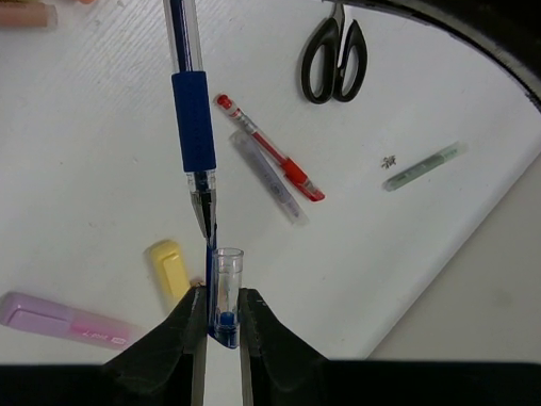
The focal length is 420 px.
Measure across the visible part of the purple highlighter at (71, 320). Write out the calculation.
Real size ≈ 2.2 cm
Endpoints: (67, 338), (75, 309)
Size in pixels = sqrt((75 - 67)^2 + (338 - 309)^2) = 30 px
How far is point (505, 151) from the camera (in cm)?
54.2
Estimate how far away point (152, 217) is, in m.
0.313
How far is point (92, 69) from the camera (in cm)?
24.5
